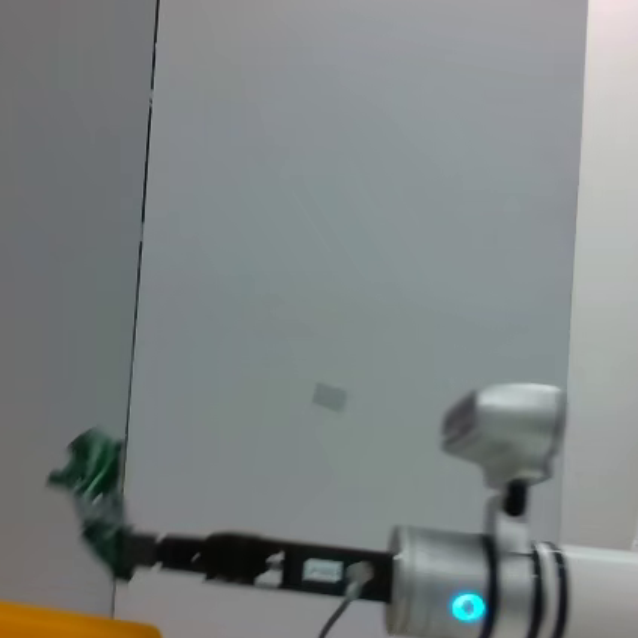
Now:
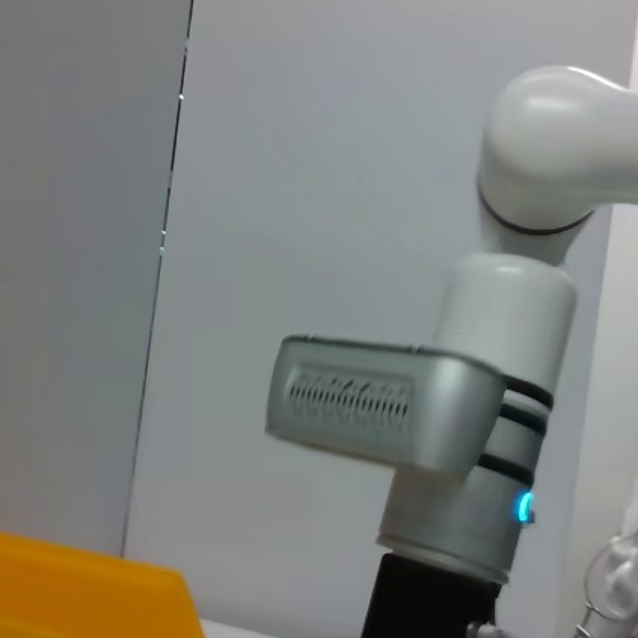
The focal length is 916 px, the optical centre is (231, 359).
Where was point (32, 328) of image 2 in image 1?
[4, 389]
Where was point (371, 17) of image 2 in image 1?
[327, 69]
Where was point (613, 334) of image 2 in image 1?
[604, 364]
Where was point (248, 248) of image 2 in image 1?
[220, 298]
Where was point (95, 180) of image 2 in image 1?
[63, 240]
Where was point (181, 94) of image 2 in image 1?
[147, 153]
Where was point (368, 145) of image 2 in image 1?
[332, 192]
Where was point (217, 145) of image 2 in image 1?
[185, 200]
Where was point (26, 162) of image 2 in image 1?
out of view
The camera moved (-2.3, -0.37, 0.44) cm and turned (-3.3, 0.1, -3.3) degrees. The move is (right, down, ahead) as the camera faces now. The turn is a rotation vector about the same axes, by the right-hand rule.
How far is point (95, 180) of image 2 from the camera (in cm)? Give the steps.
Same point in image 1: (63, 240)
Lens distortion: small
With the camera's turn undone = (63, 240) rotated by (3.3, -0.1, 3.3) degrees = (68, 176)
Disparity in x = 68 - 95 = -27 px
Pixels from centre = 68 - 231 = -163 px
Depth = (focal length · move right - pixels from centre · move ahead) / disparity = (916 · (-2.3) - (-163) · 0.44) / (-27) = (-2106.8 - (-71.72)) / (-27) = -2035.08 / (-27) = 75.4 cm
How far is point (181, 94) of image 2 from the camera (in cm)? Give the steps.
Same point in image 1: (147, 153)
Lens distortion: small
With the camera's turn undone = (147, 153) rotated by (3.3, -0.1, 3.3) degrees = (158, 92)
Disparity in x = 158 - 181 = -23 px
Pixels from centre = 158 - 231 = -73 px
Depth = (focal length · move right - pixels from centre · move ahead) / disparity = (916 · (-2.3) - (-73) · 0.44) / (-23) = (-2106.8 - (-32.12)) / (-23) = -2074.68 / (-23) = 90.2 cm
